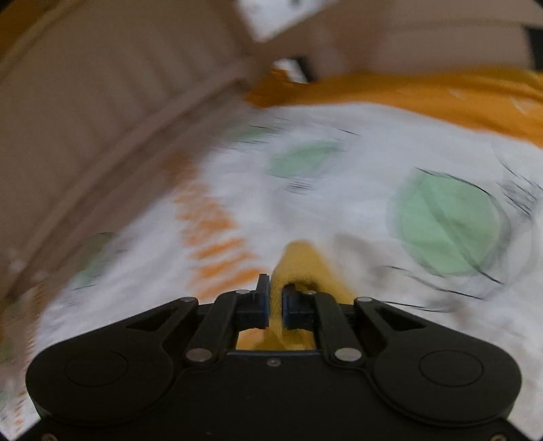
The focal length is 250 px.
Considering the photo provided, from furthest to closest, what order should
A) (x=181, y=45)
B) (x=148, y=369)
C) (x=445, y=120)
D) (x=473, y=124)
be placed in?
(x=181, y=45), (x=445, y=120), (x=473, y=124), (x=148, y=369)

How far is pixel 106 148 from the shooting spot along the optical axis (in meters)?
0.820

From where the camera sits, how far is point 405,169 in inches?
9.61

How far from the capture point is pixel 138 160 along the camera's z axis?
0.895 metres

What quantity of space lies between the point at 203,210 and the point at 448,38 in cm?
53.7

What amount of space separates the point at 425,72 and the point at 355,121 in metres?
0.229

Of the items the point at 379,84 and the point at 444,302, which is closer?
the point at 444,302

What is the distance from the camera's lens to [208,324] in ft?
0.234

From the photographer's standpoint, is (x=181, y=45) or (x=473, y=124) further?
(x=181, y=45)

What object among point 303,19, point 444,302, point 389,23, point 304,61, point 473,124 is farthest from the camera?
point 304,61

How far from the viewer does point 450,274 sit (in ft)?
0.486

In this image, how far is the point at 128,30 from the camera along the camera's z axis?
0.665 meters

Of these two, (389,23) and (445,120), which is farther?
(389,23)

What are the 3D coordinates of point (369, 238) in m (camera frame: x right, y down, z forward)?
(0.084, 0.015, 0.214)

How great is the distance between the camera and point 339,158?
1.047 feet

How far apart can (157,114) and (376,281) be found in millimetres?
952

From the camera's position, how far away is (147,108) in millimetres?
838

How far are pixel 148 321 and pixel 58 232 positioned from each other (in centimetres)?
117.9

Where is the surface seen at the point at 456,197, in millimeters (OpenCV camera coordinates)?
(165, -21, 186)

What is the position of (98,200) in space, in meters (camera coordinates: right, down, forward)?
(-0.727, -0.083, 0.865)

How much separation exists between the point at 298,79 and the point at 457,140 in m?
0.680

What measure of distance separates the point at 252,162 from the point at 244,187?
0.074 m

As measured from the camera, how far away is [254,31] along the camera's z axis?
74.5 cm
